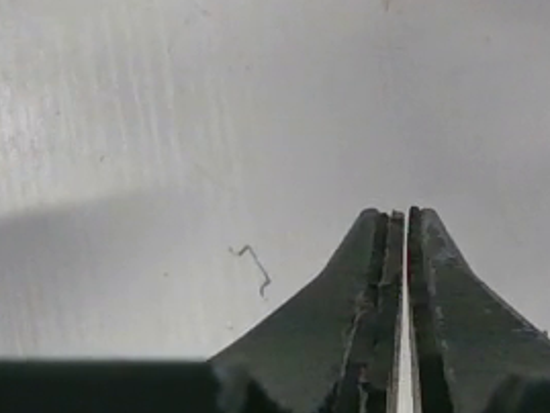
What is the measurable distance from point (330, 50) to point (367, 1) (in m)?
0.023

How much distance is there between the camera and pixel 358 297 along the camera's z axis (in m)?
0.098

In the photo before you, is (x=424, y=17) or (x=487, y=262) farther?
(x=487, y=262)

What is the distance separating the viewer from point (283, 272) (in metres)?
0.228

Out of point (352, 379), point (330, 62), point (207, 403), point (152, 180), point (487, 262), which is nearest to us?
point (207, 403)

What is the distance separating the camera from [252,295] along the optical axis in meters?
0.222

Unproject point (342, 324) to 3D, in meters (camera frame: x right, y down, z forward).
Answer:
(0.008, 0.013, 0.091)

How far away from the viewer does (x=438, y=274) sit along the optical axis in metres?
0.105

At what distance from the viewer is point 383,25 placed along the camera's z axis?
0.812 feet

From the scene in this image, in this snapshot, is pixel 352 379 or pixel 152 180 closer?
pixel 352 379

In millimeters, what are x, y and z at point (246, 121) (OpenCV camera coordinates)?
(-7, -23, 217)

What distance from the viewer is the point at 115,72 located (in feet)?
0.632

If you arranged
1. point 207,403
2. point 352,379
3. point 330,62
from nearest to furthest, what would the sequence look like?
point 207,403
point 352,379
point 330,62

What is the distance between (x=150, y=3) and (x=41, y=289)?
70mm

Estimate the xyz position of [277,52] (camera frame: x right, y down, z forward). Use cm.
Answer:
(0.1, -4.3, 22.2)

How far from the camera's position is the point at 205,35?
0.680 feet

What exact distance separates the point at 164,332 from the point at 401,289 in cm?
11.2

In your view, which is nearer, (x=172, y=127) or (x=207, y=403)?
(x=207, y=403)

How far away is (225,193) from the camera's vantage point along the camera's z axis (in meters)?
0.214

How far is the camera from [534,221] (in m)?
0.306

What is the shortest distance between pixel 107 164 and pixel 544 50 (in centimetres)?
19.1

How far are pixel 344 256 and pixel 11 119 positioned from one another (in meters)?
0.095

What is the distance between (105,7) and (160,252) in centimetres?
6.0
